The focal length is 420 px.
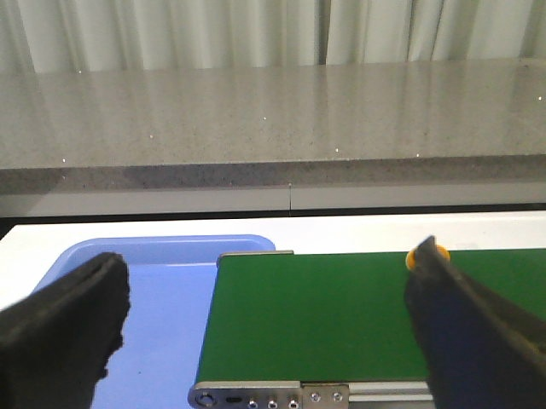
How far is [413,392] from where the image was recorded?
0.992 ft

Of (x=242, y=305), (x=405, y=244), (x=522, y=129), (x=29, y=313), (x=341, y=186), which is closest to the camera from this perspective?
(x=29, y=313)

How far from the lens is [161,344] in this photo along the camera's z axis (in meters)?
0.423

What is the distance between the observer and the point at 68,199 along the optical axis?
620 millimetres

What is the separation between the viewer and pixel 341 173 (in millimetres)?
595

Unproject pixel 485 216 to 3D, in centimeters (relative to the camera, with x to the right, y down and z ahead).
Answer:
(30.5, 4.4, 60.8)

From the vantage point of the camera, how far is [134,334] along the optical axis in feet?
1.432

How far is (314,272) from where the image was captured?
0.411 metres

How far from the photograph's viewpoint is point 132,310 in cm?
46.6

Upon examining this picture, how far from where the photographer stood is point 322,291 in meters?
0.387

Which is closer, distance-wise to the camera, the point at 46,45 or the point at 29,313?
the point at 29,313

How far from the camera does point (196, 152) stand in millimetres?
622

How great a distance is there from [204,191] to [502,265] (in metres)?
0.390

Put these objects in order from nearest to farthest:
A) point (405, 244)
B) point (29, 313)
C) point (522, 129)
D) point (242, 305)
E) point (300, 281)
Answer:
1. point (29, 313)
2. point (242, 305)
3. point (300, 281)
4. point (405, 244)
5. point (522, 129)

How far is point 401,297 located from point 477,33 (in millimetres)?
1011

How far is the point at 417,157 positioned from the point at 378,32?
24.71 inches

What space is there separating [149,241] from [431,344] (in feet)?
1.548

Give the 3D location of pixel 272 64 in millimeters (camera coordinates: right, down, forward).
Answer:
(-3, -336, 1159)

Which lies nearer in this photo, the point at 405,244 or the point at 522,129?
the point at 405,244

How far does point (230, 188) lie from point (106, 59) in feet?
2.483

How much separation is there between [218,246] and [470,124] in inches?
18.40

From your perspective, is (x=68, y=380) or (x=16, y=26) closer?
(x=68, y=380)

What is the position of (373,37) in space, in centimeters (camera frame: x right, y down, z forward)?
(26.2, -38.9, 110.8)
